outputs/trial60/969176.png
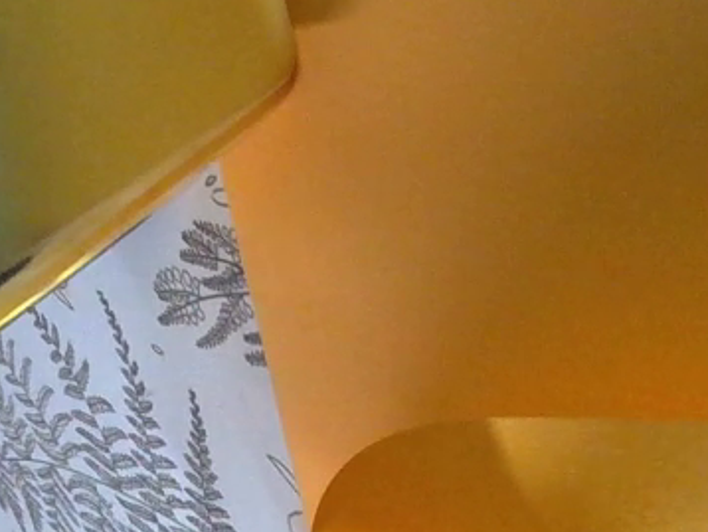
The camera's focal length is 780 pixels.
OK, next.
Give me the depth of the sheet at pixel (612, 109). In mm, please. 68 millimeters
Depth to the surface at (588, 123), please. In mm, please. 69 millimeters
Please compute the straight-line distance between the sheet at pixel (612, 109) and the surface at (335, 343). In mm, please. 48 millimeters
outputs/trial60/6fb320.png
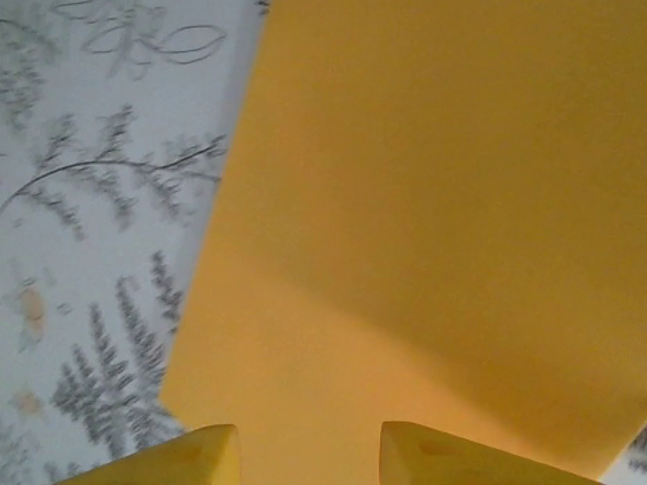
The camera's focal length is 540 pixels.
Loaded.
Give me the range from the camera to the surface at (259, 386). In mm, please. 139 millimeters
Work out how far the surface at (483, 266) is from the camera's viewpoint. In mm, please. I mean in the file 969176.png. 82 millimeters
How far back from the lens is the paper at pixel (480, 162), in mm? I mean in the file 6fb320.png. 99 millimeters
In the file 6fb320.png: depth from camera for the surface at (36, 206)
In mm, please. 174 millimeters
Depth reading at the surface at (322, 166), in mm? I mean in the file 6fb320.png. 116 millimeters
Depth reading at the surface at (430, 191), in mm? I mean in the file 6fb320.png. 105 millimeters
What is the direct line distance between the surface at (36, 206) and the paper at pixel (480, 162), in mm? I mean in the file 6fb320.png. 145 millimeters
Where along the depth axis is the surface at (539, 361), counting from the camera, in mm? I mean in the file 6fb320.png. 100 millimeters
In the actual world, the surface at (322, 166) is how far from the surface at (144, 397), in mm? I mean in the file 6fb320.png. 98 millimeters
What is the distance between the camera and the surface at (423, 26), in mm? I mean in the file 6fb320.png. 100 millimeters
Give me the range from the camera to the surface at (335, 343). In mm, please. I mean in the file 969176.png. 101 millimeters
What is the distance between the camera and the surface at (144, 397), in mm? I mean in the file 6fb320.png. 166 millimeters
